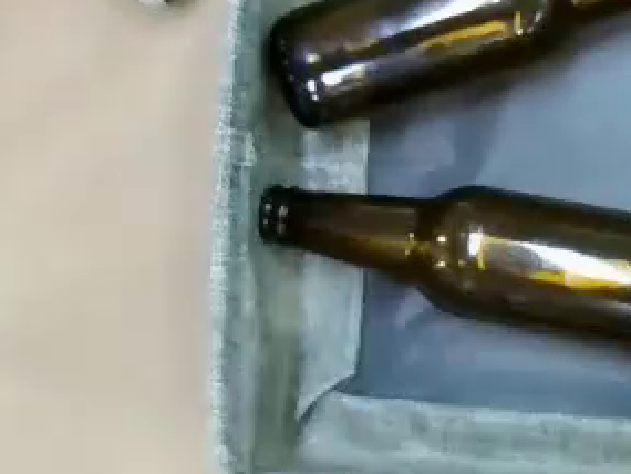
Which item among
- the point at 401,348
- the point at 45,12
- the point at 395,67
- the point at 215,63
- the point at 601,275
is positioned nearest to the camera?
the point at 601,275

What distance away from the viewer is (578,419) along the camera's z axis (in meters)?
0.32

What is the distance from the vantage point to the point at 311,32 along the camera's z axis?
1.049 feet

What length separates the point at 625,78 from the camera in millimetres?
325

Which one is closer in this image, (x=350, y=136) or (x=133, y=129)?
(x=350, y=136)

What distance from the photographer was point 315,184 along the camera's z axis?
0.37 m

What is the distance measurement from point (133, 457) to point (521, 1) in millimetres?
303

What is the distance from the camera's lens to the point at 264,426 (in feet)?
1.06

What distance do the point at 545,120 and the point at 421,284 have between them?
0.308 feet

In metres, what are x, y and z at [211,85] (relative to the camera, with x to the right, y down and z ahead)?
(-0.055, -0.078, 0.410)

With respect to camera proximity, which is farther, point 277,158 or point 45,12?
point 45,12

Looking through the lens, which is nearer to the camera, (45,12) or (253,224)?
(253,224)

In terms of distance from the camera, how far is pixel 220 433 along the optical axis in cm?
29.2

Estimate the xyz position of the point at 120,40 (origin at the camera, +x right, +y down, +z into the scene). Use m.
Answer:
(-0.111, -0.109, 0.435)

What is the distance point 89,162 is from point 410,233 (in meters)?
0.21

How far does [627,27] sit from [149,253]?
262mm

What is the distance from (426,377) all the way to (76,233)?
0.705ft

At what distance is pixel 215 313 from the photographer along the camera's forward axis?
29.5 centimetres

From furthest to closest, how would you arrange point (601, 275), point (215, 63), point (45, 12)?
point (45, 12), point (215, 63), point (601, 275)

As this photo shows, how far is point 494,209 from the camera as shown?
298 millimetres

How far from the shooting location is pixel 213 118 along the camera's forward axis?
0.41 metres

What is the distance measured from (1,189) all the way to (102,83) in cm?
9.5

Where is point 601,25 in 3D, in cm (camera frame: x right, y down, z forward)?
(12.3, -9.5, 33.0)
